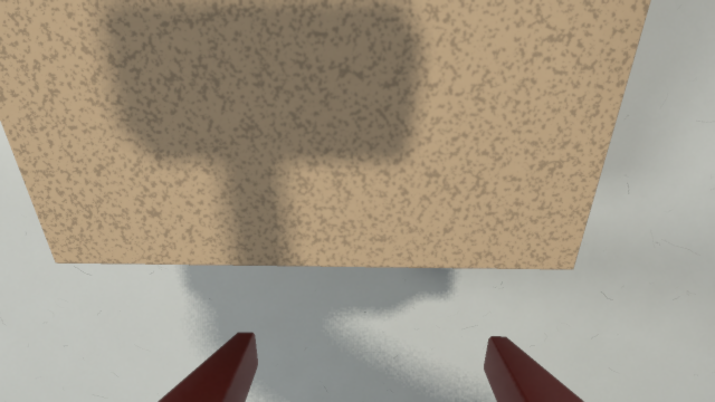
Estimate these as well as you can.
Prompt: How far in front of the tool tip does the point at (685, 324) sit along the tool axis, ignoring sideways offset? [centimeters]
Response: around 7.0 centimetres

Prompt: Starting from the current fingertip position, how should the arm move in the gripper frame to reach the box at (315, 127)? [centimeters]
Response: left by 1.4 centimetres, up by 7.3 centimetres, back by 1.0 centimetres

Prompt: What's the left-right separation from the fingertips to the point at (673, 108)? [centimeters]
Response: right by 13.1 centimetres

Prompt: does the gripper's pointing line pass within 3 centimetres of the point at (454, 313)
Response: no

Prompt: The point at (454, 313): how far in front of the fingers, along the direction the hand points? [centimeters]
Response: around 7.0 centimetres

